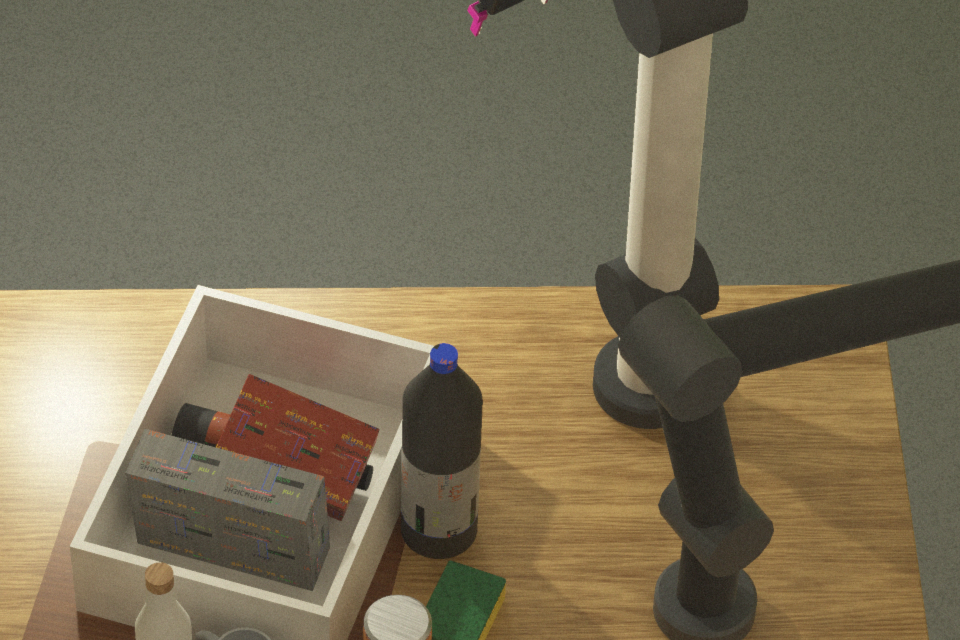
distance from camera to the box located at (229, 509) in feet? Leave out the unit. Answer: 12.5
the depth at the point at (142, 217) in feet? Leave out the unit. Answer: 16.8
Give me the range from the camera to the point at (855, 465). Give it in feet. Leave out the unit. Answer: 13.3
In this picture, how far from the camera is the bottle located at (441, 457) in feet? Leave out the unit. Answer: 12.5
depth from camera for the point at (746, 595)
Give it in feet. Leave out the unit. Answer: 12.8
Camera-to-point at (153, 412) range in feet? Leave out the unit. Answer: 13.0
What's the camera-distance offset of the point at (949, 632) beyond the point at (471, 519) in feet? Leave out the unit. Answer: 2.4
